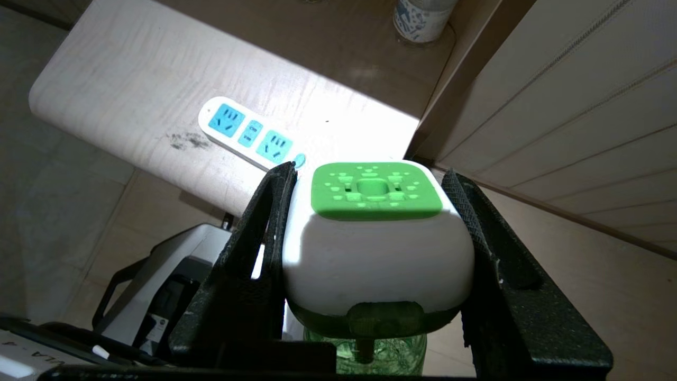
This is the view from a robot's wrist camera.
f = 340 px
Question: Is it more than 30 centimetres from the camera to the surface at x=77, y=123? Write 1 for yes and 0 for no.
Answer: 1

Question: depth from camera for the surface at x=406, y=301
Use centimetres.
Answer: 7.7 centimetres

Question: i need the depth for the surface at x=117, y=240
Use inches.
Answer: 44.2 inches

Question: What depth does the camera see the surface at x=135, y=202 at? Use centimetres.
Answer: 114.7 centimetres

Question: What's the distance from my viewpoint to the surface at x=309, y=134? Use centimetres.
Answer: 43.3 centimetres

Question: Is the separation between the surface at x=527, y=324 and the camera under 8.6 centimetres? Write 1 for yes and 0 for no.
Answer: 1

